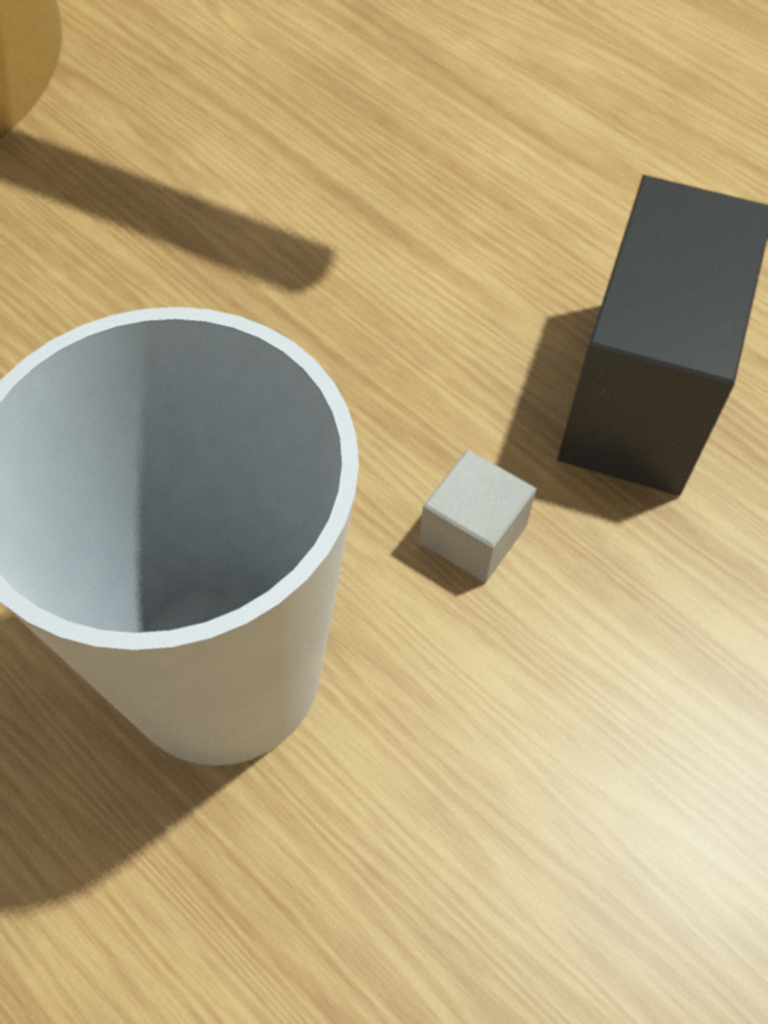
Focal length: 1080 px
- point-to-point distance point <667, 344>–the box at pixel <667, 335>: 0.1 inches
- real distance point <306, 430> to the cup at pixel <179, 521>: 2.4 inches
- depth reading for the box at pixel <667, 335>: 11.0 inches
